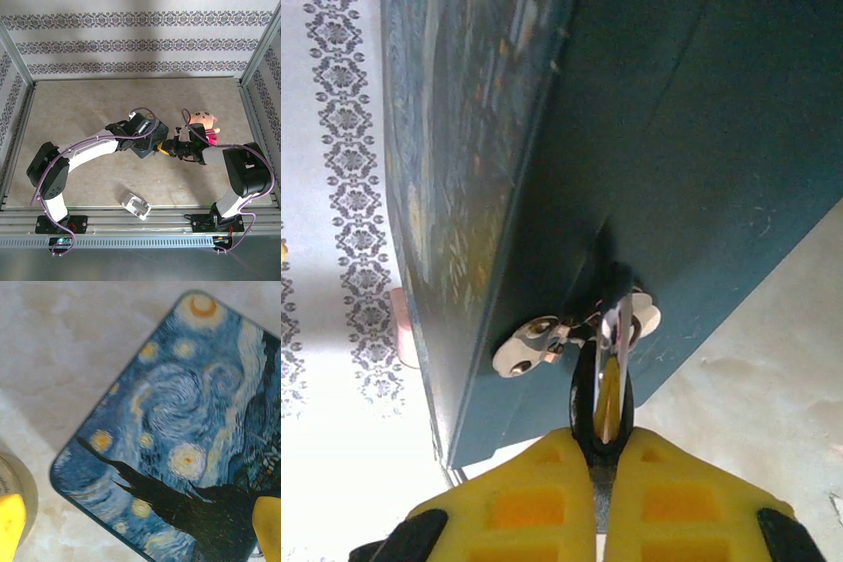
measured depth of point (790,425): 11.5 cm
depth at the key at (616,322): 7.8 cm
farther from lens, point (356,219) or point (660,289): point (356,219)
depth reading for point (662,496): 7.0 cm
